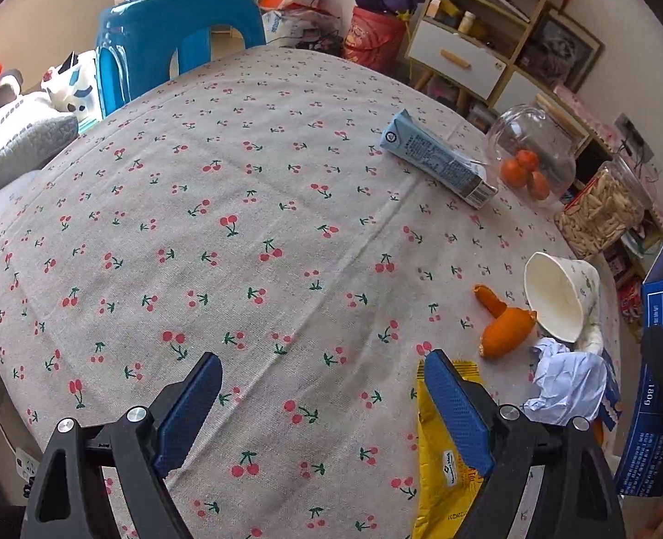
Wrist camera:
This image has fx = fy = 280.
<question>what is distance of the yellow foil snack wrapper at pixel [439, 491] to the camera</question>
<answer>Roughly 0.117 m.</answer>
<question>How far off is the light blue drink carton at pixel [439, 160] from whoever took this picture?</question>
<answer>About 0.234 m.</answer>
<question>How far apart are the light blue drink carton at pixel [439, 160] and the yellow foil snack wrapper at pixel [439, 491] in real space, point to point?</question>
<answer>Straight line: 0.257 m.</answer>
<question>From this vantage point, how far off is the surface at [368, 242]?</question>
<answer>Maybe 0.200 m.</answer>
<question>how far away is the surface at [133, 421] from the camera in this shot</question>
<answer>The camera is 0.057 m from the surface at [133, 421].</answer>
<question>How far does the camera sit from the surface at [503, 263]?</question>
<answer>Maybe 0.233 m.</answer>
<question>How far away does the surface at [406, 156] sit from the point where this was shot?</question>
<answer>Around 0.246 m.</answer>
